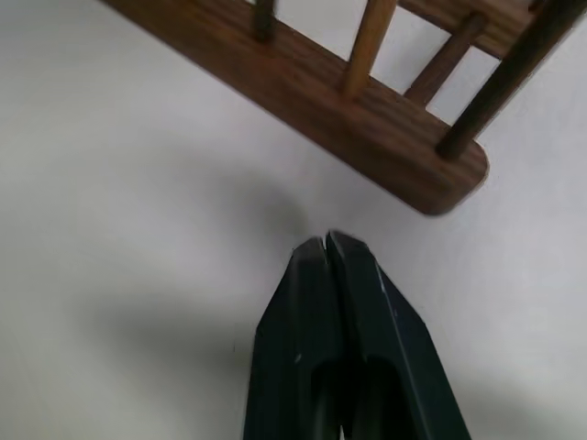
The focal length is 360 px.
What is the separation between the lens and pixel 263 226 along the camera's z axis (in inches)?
4.44

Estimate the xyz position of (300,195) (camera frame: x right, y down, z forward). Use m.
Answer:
(0.004, -0.008, 0.119)

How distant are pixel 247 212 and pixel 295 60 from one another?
6.0 centimetres

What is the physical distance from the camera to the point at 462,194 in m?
0.12

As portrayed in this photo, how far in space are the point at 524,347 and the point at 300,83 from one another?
10.9 cm

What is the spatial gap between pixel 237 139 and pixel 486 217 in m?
0.09

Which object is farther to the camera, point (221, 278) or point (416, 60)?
point (416, 60)

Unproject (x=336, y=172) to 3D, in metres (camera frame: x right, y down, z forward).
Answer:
(0.016, -0.016, 0.124)

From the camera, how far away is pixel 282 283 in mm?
71

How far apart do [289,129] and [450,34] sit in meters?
0.10

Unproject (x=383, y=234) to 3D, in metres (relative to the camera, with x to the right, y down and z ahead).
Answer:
(0.031, 0.005, 0.116)

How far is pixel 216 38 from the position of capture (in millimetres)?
133

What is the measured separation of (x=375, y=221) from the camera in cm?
11.8

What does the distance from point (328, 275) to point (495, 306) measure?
68 millimetres

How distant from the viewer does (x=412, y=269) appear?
0.367 ft

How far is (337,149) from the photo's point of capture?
0.416ft

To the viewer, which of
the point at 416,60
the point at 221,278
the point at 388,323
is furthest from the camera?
the point at 416,60

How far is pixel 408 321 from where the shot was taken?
0.06m

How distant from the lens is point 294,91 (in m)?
0.13

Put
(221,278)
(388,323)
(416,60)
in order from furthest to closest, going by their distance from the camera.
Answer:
(416,60), (221,278), (388,323)

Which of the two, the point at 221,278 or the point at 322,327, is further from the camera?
the point at 221,278

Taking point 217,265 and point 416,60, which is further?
point 416,60
